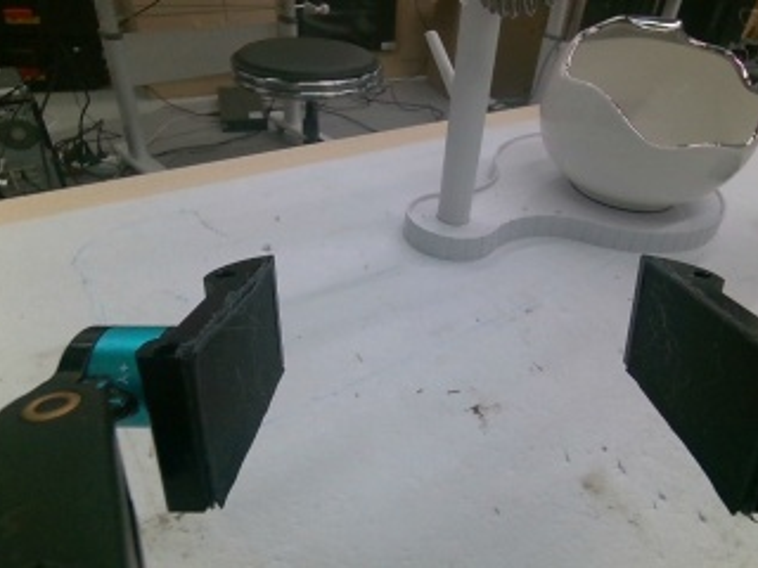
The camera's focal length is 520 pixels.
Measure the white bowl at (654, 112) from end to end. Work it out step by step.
Actual size: about 12.2 cm
Opposite edges: (558, 64), (735, 169)
Size in pixels = sqrt((735 - 558)^2 + (169 - 64)^2) = 206 px
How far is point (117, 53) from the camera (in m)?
1.474
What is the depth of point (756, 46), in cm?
356.4
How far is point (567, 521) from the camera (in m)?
0.179
